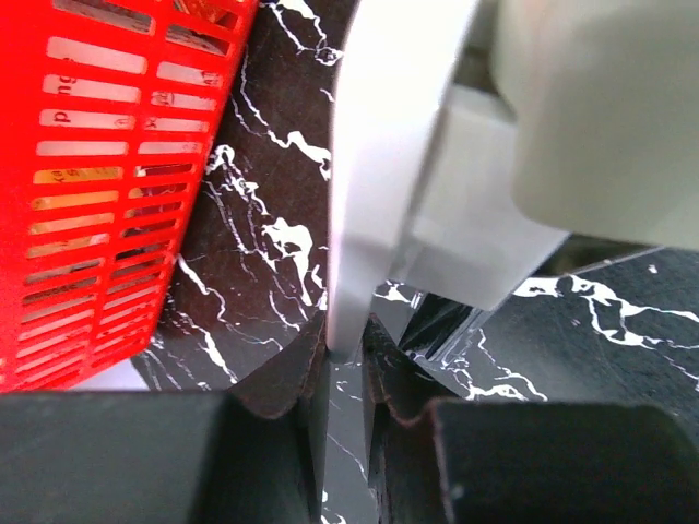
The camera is 0.19 m above the countertop.
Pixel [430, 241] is 0.12 m above the countertop.
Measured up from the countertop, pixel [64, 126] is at 0.10 m.
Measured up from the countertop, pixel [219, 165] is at 0.00 m.
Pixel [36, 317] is 0.10 m above the countertop.
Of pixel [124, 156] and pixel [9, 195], pixel [124, 156] is lower.
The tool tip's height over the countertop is 0.08 m.
